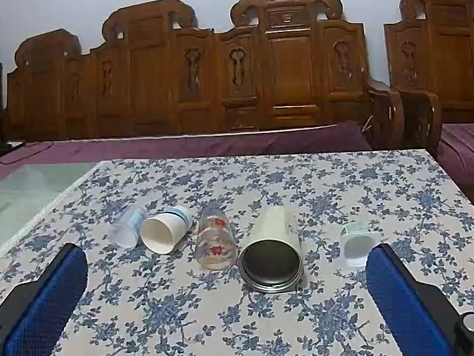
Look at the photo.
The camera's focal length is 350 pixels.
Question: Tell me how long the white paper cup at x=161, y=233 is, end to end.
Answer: About 97 mm

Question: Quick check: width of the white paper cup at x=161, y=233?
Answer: About 63 mm

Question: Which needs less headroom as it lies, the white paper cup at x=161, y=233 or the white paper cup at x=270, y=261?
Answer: The white paper cup at x=161, y=233

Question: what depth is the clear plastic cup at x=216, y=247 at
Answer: About 588 mm

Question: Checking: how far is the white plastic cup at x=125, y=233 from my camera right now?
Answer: About 647 mm

